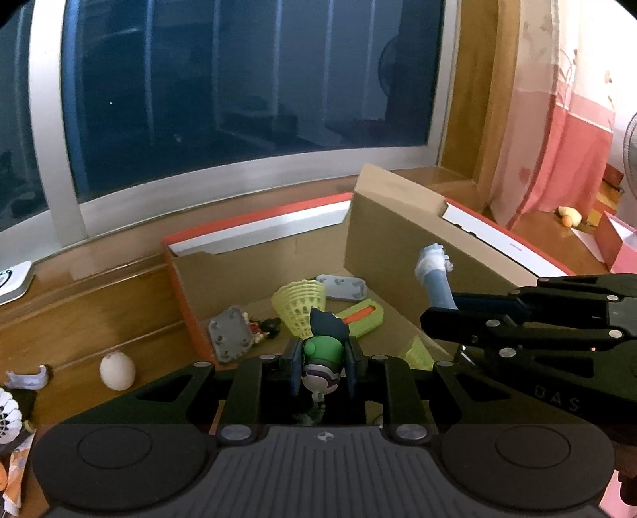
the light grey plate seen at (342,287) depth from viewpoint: 39.5cm.
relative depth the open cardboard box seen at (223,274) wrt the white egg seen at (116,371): 9.3cm.
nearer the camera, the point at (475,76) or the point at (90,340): The point at (90,340).
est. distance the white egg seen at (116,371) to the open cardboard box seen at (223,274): 15.9cm.
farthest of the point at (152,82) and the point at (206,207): The point at (206,207).
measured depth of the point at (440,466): 4.5cm.
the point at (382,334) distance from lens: 33.9cm.
